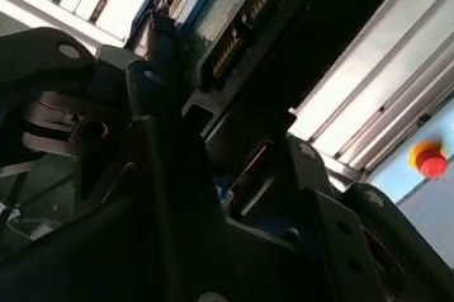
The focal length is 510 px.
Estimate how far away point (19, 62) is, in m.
0.099
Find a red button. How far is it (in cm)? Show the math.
Pixel: (430, 161)
Endpoints: (421, 152), (443, 174)
Size in the image = sqrt((443 - 421)^2 + (174 - 152)^2) = 31 px
Real size: about 3.2 cm
Distance = focal length * real size / size in the image = 510 * 3.2 / 31 = 52.6 cm
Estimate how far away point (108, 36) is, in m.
0.519
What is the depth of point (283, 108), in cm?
12.0
